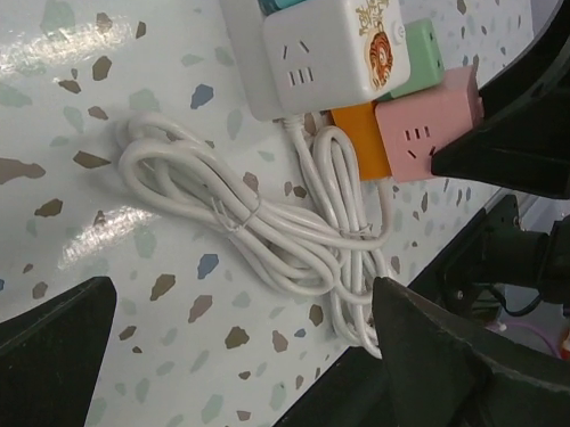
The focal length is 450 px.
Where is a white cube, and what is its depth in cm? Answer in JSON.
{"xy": [335, 46], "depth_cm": 22.0}
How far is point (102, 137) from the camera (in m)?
0.228
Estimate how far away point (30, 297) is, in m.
0.211
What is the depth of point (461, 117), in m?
0.278
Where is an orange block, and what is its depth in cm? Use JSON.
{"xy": [356, 120], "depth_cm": 31.6}
